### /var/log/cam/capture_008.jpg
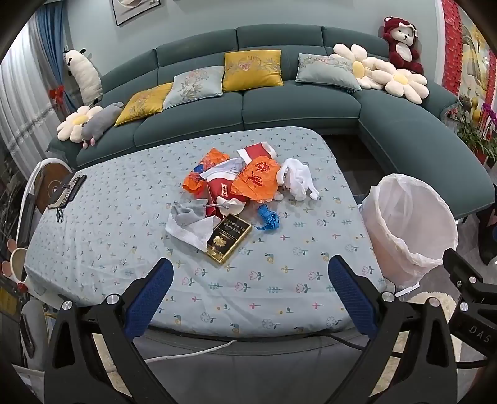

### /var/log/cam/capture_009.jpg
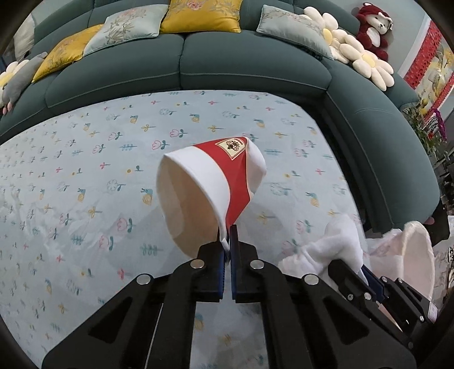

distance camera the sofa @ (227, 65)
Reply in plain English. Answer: In this image, the depth of the sofa @ (227, 65) is roughly 21.6 inches.
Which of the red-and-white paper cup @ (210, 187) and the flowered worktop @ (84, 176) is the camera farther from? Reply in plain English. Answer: Between the red-and-white paper cup @ (210, 187) and the flowered worktop @ (84, 176), the one lying at greater depth is the flowered worktop.
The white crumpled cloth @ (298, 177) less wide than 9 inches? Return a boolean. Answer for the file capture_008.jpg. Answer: true
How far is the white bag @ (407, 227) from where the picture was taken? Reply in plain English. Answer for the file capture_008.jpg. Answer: As far as I can tell, the white bag @ (407, 227) is 16.2 inches from the camera.
